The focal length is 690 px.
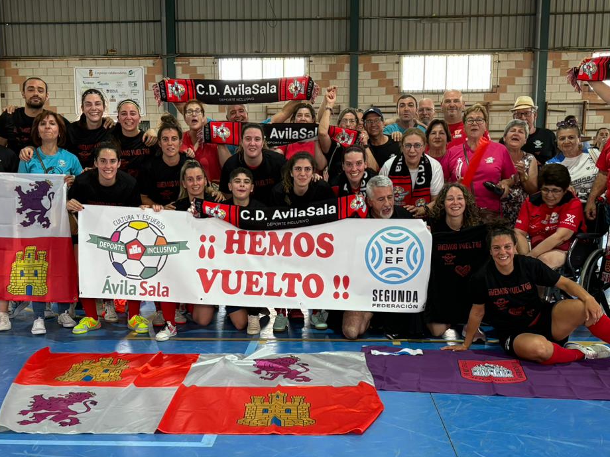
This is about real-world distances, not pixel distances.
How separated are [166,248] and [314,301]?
4.77 feet

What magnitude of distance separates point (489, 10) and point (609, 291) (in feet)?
42.8

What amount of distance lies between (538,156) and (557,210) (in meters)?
1.35

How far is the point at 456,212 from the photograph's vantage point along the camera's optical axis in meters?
6.07

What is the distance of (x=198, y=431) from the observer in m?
4.24

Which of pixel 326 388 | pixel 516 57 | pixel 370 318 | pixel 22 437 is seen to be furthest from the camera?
pixel 516 57

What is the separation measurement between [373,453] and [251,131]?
3515 millimetres

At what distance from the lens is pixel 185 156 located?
6.93 m

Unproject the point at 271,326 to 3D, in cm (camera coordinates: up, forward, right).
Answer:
(-97, 674, -33)

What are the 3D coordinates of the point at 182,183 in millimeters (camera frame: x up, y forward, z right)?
(410, 6461, -1142)

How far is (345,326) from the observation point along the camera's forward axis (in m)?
6.31

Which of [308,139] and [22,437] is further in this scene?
[308,139]

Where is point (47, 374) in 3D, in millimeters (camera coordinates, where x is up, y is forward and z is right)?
(-1121, 5165, -1978)

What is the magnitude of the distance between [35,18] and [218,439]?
1865 centimetres

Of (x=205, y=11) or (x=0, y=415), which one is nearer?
(x=0, y=415)

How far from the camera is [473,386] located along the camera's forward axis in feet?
16.5

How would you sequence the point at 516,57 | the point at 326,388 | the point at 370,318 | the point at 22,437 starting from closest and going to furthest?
the point at 22,437
the point at 326,388
the point at 370,318
the point at 516,57

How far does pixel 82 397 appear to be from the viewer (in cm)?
473

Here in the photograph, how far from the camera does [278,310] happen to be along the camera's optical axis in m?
6.84

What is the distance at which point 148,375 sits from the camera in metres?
5.16

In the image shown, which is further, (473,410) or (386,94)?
(386,94)

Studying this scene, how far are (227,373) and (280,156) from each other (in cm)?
245

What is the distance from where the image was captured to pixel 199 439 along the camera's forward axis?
13.6 ft
